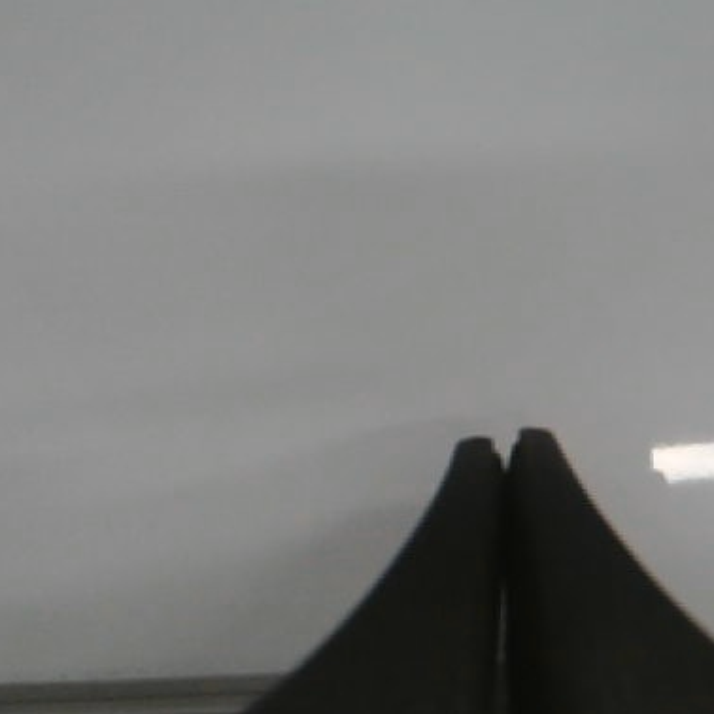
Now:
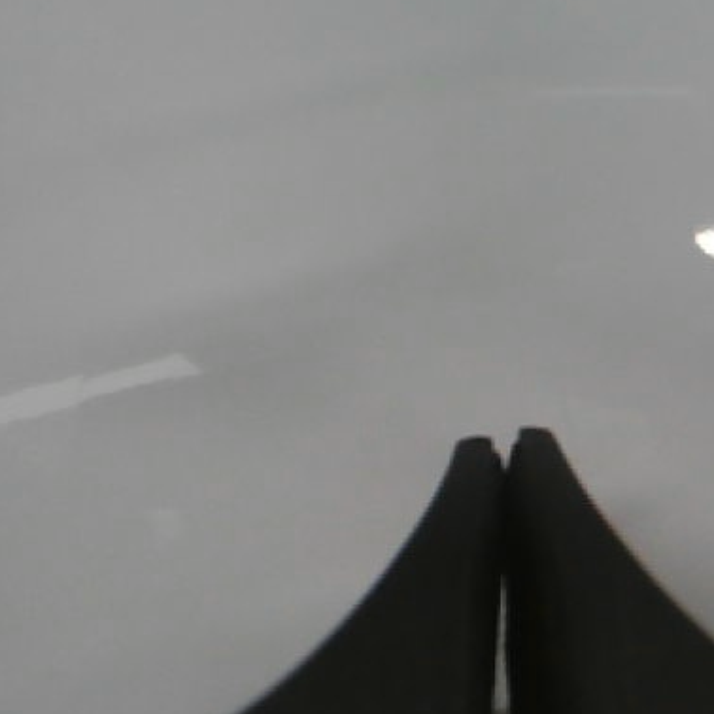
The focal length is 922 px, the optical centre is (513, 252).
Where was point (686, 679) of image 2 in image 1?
on the gripper
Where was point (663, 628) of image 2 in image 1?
on the gripper
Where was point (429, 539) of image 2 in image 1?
on the gripper
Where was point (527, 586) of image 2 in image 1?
on the gripper
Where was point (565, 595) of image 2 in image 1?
on the gripper
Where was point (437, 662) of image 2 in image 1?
on the gripper
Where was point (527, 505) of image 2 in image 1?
on the gripper
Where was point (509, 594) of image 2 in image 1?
on the gripper
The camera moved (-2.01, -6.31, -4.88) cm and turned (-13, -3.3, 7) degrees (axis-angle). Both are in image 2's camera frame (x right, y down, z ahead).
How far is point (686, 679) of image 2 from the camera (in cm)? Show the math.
Match in image 1: it moves with the camera, so can't triangulate
Depth ≈ 6.6 cm
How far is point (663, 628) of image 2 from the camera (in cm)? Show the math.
Match in image 1: it moves with the camera, so can't triangulate
Depth ≈ 7.4 cm
